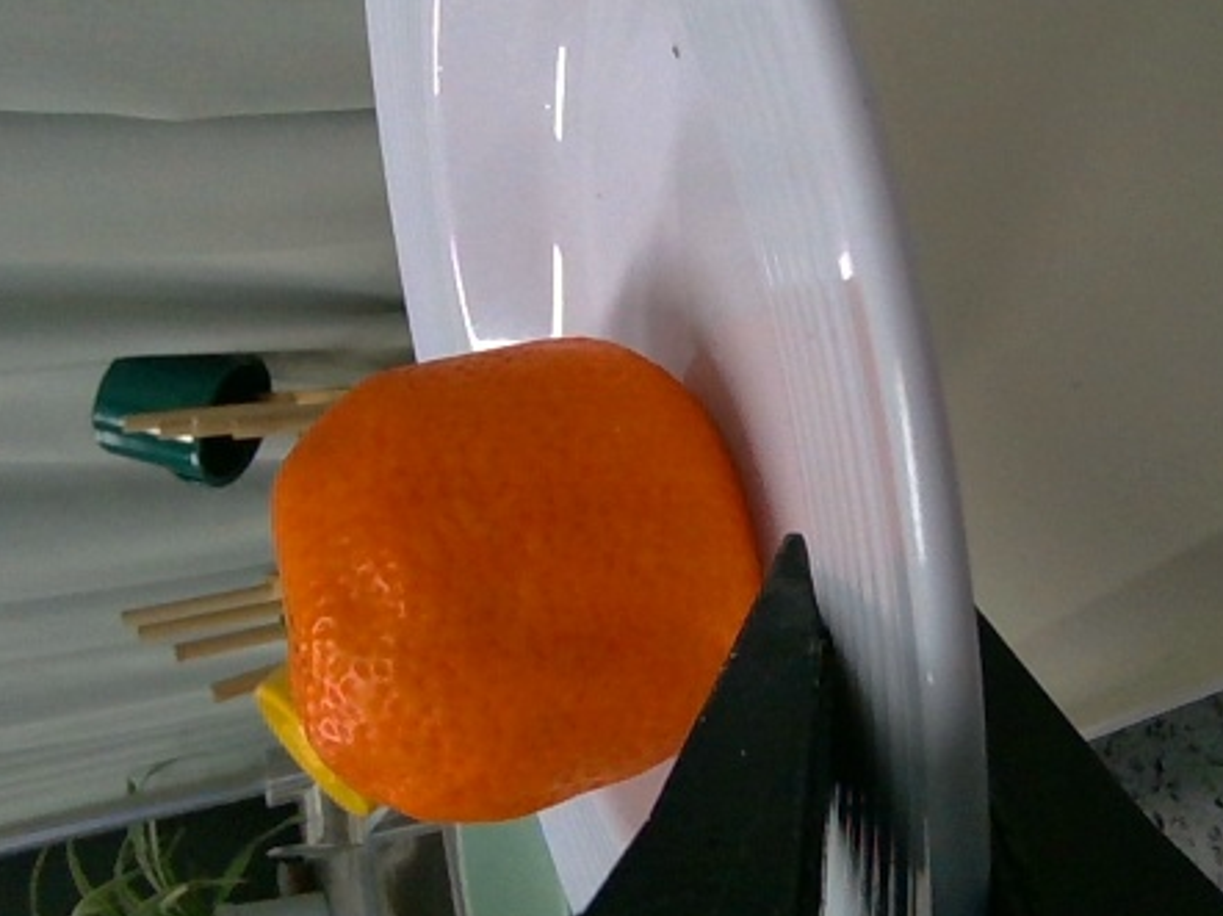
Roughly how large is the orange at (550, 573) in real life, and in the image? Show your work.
Actual span ~ 5.5 cm
Edge pixels: (290, 624), (752, 535)
Span in pixels = sqrt((752 - 290)**2 + (624 - 535)**2) = 470 px
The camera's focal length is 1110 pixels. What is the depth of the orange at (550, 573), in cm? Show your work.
Depth = focal length * actual span / span in pixels = 1110 * 5.5 / 470 = 13.0 cm
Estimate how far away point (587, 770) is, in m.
0.133
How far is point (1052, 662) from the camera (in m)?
0.192
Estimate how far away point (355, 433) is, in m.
0.135
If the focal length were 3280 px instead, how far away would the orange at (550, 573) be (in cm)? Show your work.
Depth = focal length * actual span / span in pixels = 3280 * 5.5 / 470 = 38.4 cm
